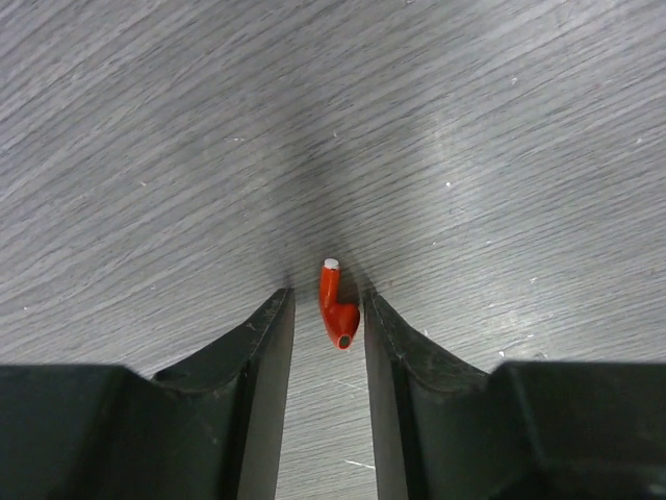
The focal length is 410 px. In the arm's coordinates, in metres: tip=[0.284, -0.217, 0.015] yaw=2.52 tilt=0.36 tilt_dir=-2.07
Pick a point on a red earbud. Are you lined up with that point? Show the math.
Red earbud: pixel (340, 317)
Going straight down, the gripper lands at: (326, 298)
Error right in the image ≈ 0.005 m
Error up in the image ≈ -0.004 m
Image right, in the arm's axes = (cos(yaw), sin(yaw)) = (cos(2.52), sin(2.52)) = (-0.813, 0.582)
Image up, in the arm's axes = (-sin(yaw), cos(yaw)) = (-0.582, -0.813)
Move = error right × image right + error up × image up = 0.005 × (-0.813, 0.582) + (-0.004) × (-0.582, -0.813) = (-0.002, 0.006) m
New position = tip + move = (0.284, -0.217) + (-0.002, 0.006) = (0.282, -0.211) m
Length of the move = √((-0.002)² + 0.006²) = 0.006 m
Lined up (within 0.02 m)? 0.006 < 0.02, so yes
